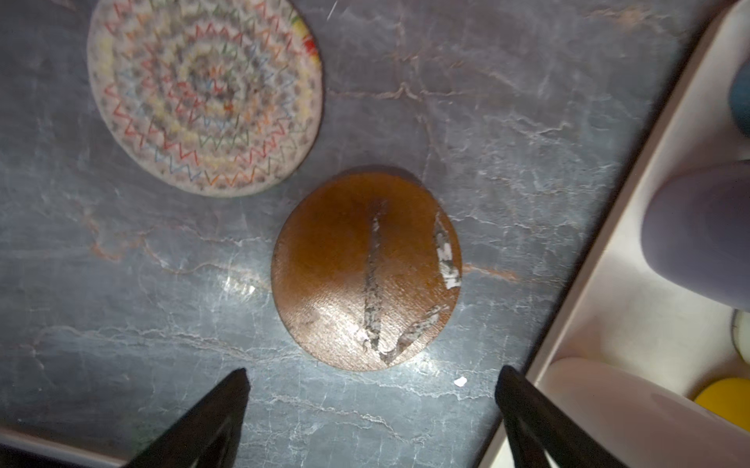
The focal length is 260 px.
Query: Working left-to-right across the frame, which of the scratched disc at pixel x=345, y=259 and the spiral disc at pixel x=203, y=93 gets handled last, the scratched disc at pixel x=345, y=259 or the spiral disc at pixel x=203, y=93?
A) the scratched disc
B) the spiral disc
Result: A)
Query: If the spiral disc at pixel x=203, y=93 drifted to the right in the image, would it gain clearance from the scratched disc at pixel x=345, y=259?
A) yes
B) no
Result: B)
